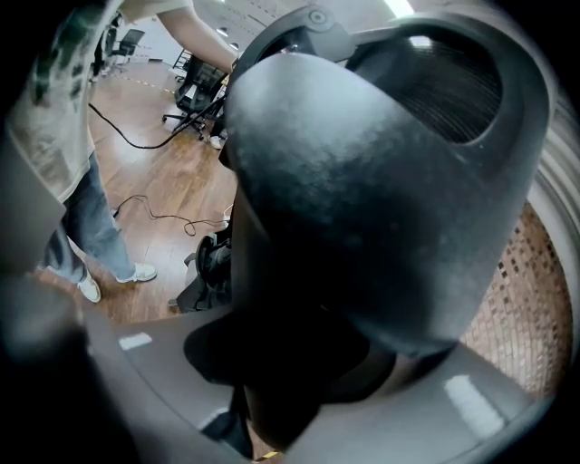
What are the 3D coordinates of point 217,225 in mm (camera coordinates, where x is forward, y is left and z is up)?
(1139, 664, 75)

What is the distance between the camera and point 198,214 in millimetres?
1039

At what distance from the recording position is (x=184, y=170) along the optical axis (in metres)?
1.110

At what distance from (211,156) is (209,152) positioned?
0.082 meters

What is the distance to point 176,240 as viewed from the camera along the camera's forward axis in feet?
2.674

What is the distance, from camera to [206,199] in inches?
45.91

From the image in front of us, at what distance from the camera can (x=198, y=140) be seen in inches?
56.94

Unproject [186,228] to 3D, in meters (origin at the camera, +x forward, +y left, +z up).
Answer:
(0.907, 0.820, 0.036)

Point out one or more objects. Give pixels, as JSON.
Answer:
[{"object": "backrest", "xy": [363, 182]}]

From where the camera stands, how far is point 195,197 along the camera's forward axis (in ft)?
3.568

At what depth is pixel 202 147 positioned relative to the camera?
145.5 centimetres

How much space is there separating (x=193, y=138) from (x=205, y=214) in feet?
4.274

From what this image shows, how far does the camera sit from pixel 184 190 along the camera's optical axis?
102.9cm
